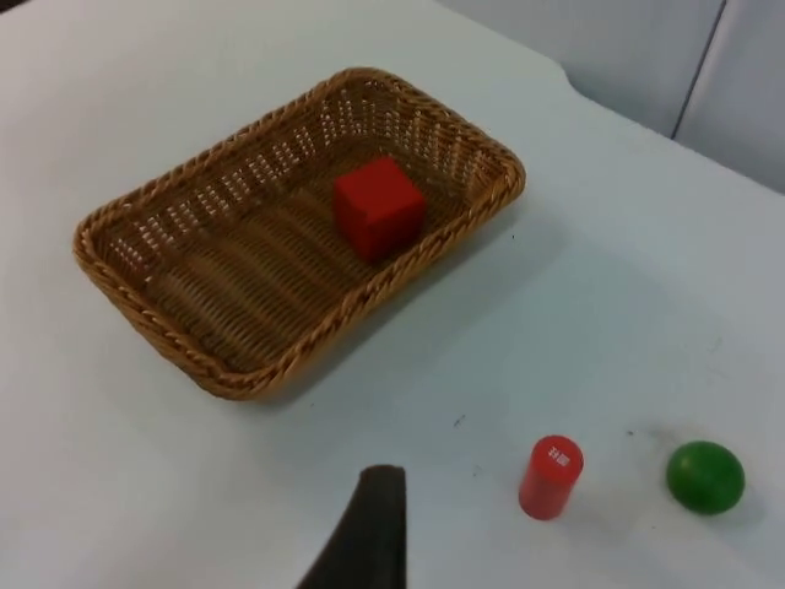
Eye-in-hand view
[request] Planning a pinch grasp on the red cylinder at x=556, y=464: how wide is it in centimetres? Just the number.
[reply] 2.6
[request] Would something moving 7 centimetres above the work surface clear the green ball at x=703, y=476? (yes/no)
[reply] Yes
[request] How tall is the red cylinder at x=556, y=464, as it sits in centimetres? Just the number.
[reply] 6.0
